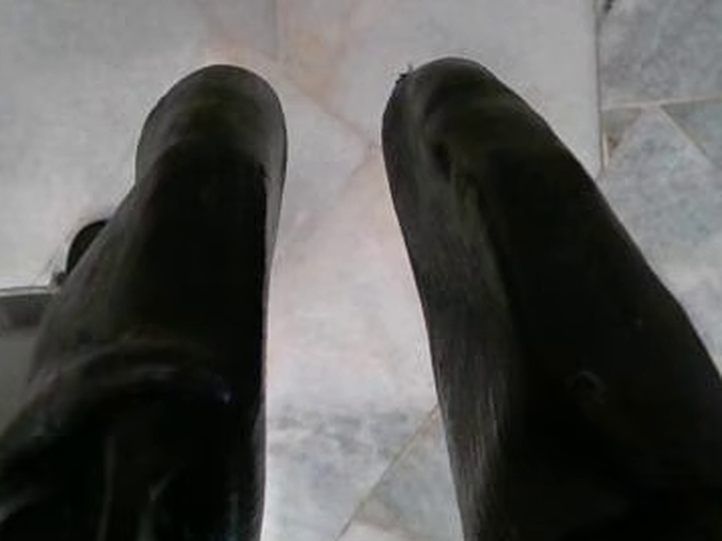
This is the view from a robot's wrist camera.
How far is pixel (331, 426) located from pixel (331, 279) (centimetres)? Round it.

12 cm

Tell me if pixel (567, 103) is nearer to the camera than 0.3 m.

No

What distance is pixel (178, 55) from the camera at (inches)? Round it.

23 in

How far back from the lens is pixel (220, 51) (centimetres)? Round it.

60 cm

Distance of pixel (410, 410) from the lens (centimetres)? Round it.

67 cm

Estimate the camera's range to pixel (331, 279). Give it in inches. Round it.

25 in

